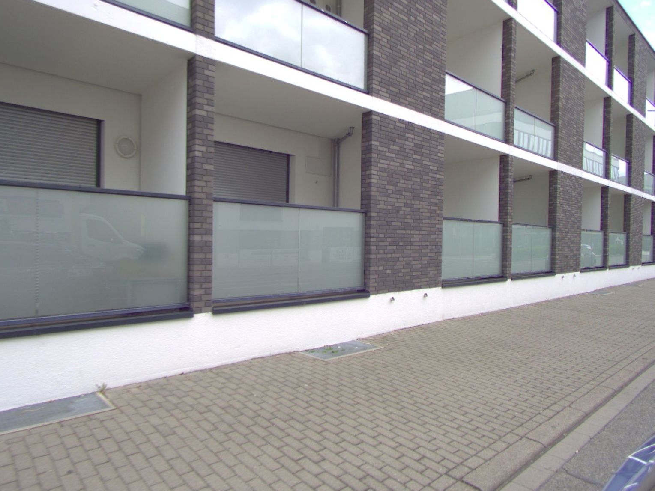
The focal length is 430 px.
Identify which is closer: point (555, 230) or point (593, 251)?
point (555, 230)

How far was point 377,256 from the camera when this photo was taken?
6.52 m

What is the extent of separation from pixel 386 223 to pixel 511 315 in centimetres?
359

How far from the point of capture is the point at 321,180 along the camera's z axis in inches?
318

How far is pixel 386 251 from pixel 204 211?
10.3ft

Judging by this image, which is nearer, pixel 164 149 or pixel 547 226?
pixel 164 149

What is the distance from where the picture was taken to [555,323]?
789cm

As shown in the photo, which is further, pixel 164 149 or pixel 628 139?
pixel 628 139

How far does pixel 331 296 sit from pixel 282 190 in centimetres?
258

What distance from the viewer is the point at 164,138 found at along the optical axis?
5120 millimetres

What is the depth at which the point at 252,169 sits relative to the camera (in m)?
7.20

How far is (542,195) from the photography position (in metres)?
12.8

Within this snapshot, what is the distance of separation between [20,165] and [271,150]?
3789mm

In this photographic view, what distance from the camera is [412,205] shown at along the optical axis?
7.14 m

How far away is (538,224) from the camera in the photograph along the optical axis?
1095 centimetres

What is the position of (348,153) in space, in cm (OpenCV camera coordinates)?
(39, -167, 803)

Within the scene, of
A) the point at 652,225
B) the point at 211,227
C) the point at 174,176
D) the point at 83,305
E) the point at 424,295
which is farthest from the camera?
the point at 652,225

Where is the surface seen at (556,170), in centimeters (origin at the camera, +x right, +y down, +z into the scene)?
(604, -191, 1169)

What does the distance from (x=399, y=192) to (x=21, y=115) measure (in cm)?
528

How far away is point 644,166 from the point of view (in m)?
17.5

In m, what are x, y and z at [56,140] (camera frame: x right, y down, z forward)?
(-3.41, -1.27, 5.14)

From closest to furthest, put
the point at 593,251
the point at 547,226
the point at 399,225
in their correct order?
the point at 399,225, the point at 547,226, the point at 593,251

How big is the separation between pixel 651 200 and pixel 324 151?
19.1m
